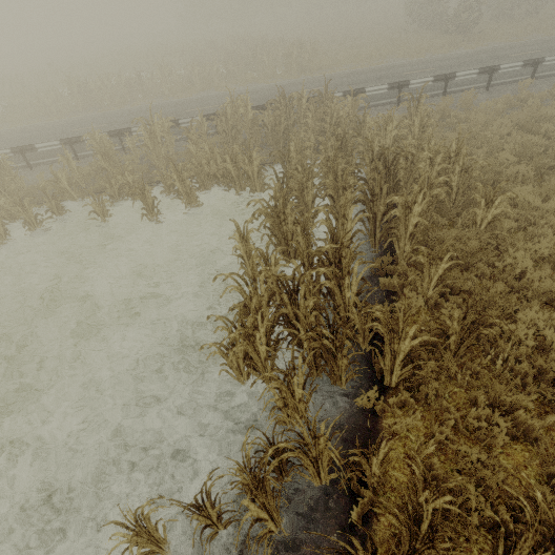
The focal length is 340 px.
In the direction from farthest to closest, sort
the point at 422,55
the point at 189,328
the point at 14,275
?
the point at 422,55 → the point at 14,275 → the point at 189,328

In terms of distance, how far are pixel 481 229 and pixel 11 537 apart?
9.60 metres

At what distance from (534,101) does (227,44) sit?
81.2 feet

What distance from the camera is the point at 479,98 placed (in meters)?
15.1

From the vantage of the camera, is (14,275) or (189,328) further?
(14,275)

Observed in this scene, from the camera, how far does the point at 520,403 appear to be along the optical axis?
4.70 m

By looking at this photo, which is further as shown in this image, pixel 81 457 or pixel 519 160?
pixel 519 160

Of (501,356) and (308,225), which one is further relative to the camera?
(308,225)

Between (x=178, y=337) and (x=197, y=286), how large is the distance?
63.9 inches

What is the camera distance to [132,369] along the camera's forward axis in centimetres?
649

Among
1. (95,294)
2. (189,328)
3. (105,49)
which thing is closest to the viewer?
(189,328)

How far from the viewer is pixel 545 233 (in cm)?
754

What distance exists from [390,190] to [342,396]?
16.8 feet

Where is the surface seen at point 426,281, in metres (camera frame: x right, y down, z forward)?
(2.67, 0.07, 6.28)

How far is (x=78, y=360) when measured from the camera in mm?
6933

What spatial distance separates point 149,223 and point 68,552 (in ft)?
29.2

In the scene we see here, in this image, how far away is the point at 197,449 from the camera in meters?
5.05

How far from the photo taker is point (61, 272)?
9.39m

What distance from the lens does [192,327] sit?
23.4 feet

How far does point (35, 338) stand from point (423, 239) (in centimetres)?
909

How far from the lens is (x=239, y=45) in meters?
27.2

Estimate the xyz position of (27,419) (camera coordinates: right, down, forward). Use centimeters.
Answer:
(-467, 266, 595)
